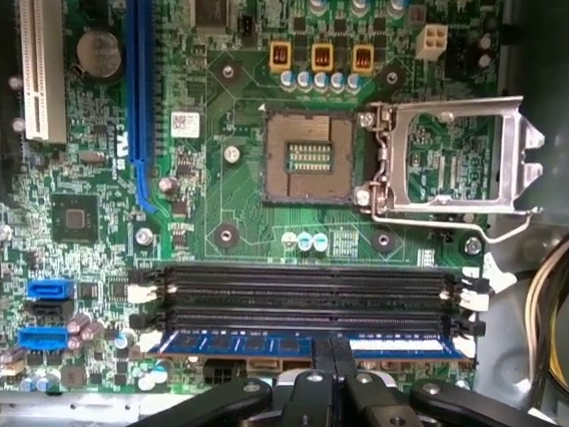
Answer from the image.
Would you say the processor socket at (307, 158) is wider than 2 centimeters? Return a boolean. true
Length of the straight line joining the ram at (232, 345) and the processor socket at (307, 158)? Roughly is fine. about 9 centimeters
